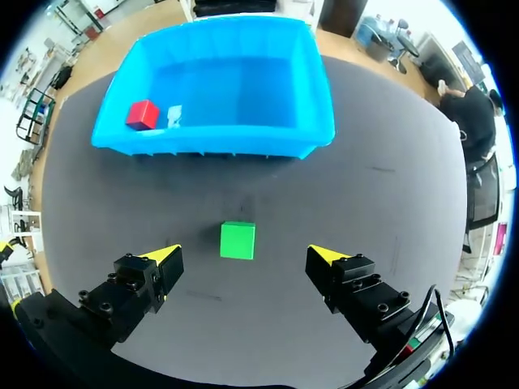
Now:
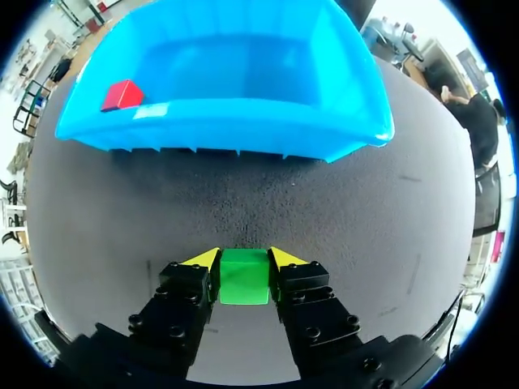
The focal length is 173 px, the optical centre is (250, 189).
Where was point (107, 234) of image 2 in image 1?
[129, 223]
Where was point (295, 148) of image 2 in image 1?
[273, 150]
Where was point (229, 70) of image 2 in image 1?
[225, 89]
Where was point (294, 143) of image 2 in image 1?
[271, 147]
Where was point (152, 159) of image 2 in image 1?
[167, 161]
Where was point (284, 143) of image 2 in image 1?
[264, 147]
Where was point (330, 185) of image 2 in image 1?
[306, 177]
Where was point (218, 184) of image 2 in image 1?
[220, 179]
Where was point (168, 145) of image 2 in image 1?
[182, 150]
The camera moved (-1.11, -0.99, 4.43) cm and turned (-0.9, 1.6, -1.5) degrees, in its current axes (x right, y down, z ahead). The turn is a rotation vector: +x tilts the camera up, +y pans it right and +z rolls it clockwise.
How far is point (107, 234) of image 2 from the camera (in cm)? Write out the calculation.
Match in image 1: (129, 223)
Lens distortion: too large to triangulate
Estimated depth ~ 12.2 cm
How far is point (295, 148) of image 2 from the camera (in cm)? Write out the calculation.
Match in image 1: (273, 150)
Lens distortion: small
Corrected for the turn = (273, 150) rotated by (0.9, -1.6, 1.5) degrees = (269, 148)
Shift in x = 269 - 295 = -26 px
Pixels from centre = 269 - 250 = 19 px
Depth = (focal length * move right - pixels from centre * move ahead) / shift = (173 * (-1.11) - 19 * 4.43) / (-26) = (-192.03 - 84.17) / (-26) = -276.2 / (-26) = 10.6 cm
